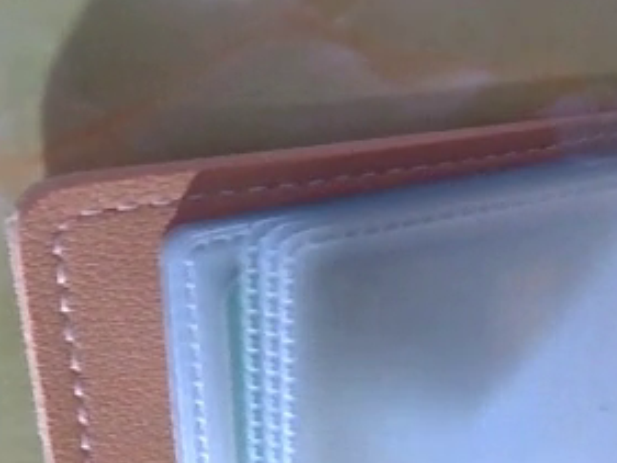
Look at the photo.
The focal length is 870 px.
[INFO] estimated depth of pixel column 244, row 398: 8.6 cm
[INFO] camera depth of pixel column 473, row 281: 9.1 cm
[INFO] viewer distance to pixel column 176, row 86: 8.2 cm
